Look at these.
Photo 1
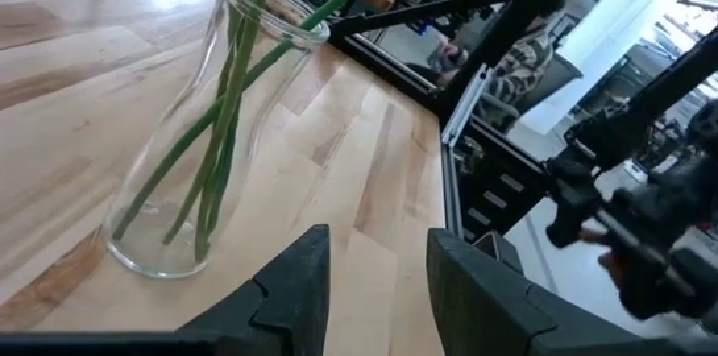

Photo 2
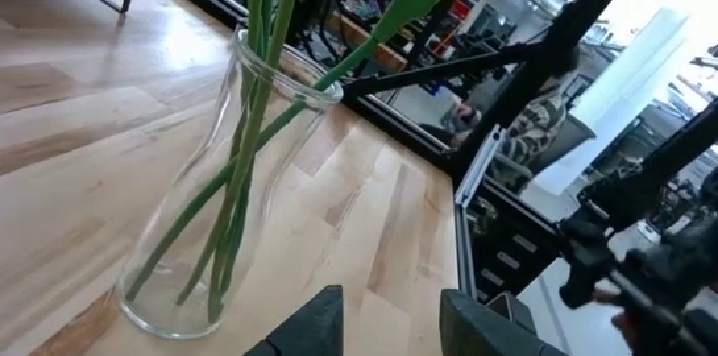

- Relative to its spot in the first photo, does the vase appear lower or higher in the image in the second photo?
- lower
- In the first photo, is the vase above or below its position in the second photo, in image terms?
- above
